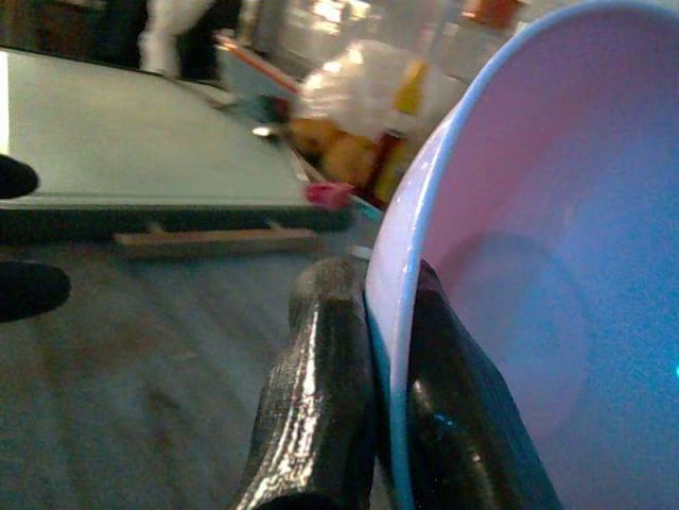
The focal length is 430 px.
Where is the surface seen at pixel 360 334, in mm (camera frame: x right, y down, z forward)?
(3, 13, 65)

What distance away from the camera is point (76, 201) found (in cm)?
24.5

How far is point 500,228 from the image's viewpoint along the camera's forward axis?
133 millimetres

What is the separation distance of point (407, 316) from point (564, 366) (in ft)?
0.360

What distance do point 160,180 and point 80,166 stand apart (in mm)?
49

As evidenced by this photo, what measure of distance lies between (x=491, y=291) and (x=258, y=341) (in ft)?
0.402

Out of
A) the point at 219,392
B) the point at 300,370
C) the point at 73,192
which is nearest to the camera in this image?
the point at 300,370

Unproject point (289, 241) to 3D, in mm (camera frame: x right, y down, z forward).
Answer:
(-34, -5, 301)

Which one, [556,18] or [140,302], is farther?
[140,302]

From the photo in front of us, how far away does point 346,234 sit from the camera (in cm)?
35.6

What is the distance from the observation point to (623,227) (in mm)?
135

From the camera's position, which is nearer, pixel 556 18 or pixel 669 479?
pixel 556 18

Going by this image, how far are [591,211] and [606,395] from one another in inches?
2.47

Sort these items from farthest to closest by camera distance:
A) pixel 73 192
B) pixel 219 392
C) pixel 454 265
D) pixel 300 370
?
1. pixel 73 192
2. pixel 219 392
3. pixel 454 265
4. pixel 300 370

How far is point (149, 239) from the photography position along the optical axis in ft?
0.809

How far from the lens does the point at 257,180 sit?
0.350 metres

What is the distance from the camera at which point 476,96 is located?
0.066 metres

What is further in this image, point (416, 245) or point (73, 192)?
point (73, 192)

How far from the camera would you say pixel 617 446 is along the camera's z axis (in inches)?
5.52

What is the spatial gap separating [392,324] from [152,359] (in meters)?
0.154

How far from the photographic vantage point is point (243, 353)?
203mm

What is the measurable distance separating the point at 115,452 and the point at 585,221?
0.174 meters

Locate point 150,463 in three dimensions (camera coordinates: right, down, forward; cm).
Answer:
(-6.4, 7.3, 14.6)
